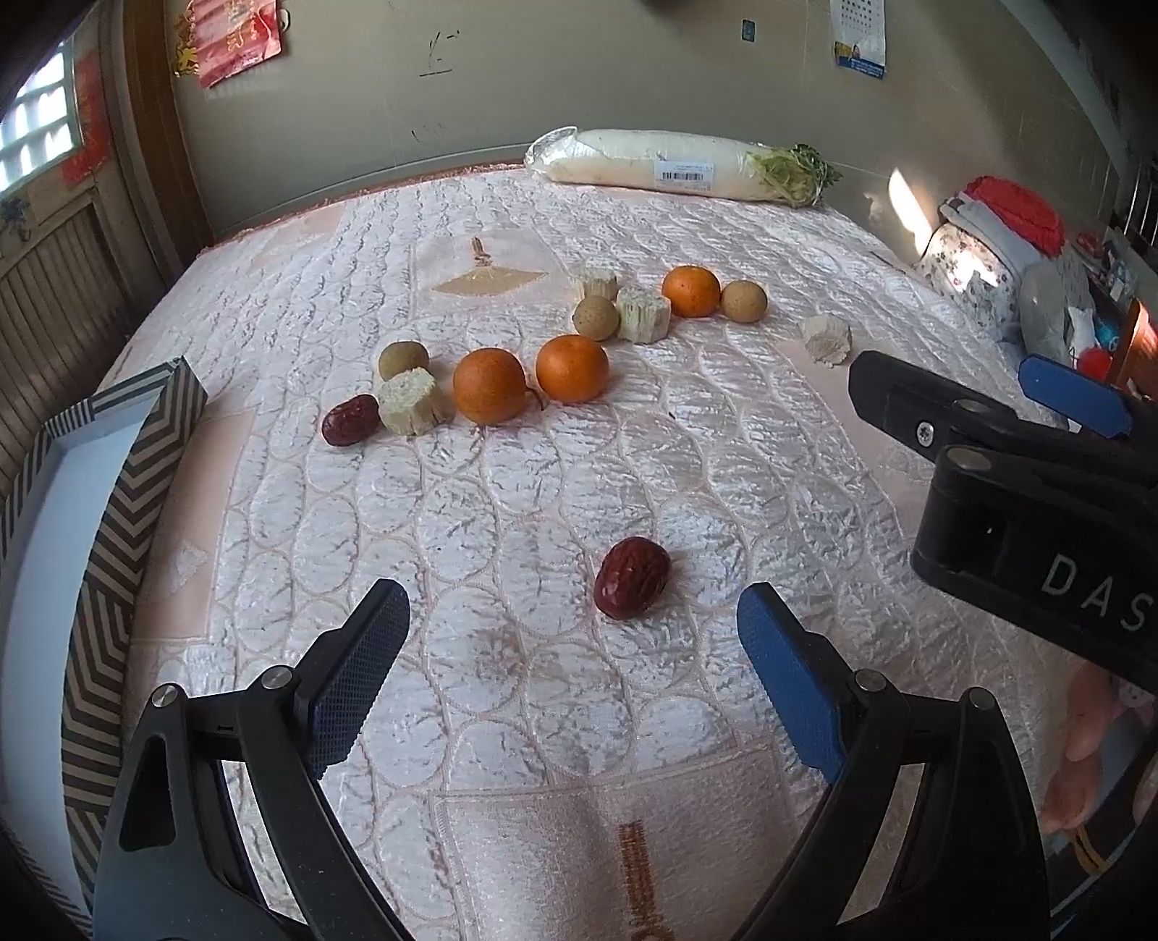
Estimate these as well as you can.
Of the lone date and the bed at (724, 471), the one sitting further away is the bed.
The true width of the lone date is 0.02 meters.
